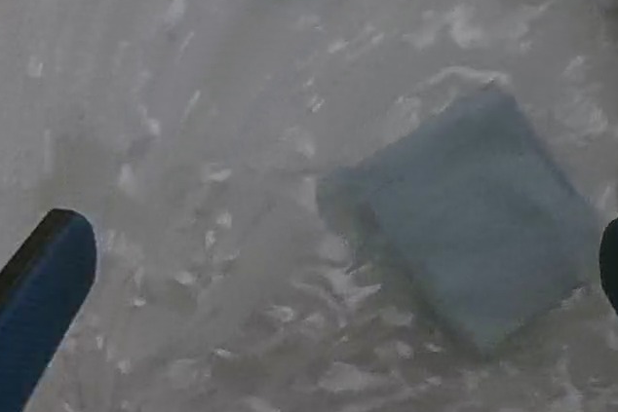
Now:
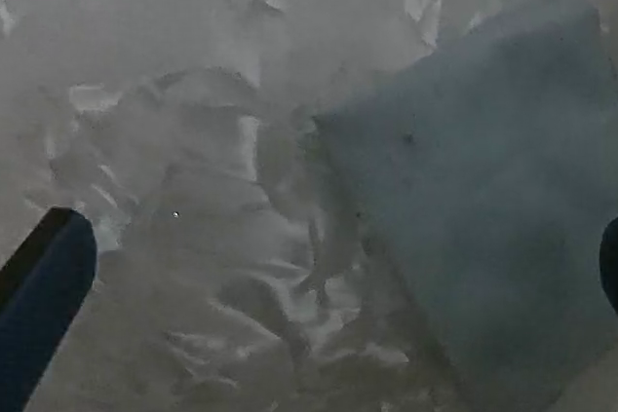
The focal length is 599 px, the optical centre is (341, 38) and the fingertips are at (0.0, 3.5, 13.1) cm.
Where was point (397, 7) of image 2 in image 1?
[392, 108]
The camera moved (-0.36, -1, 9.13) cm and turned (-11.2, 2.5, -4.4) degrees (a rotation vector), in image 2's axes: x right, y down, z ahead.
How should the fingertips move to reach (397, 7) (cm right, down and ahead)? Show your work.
Match in image 1: (392, 108)
Lens distortion: small
Without the rotation = (392, 108) rotated by (11.2, -2.5, 4.4) degrees = (365, -7)
Parallax in x = 365 - 397 = -32 px
Pixels from centre = 365 - 341 = 24 px
Depth = (focal length * move right - pixels from centre * move ahead) / parallax = (599 * (-0.36) - 24 * 9.13) / (-32) = (-215.64 - 219.12) / (-32) = -434.76 / (-32) = 13.6 cm
Right of the camera = (x - centre x) * depth / focal length = (397 - 341) * 13.6 / 599 = 1.3 cm
Down from the camera = (y - centre y) * depth / focal length = (7 - 38) * 13.6 / 599 = -0.7 cm
Offset = (right, down, depth) - fingertips = (1.3, -0.7, 13.6) - (0.0, 3.5, 13.1) = (1.3, -4.2, 0.5) cm
Between the fingers? no
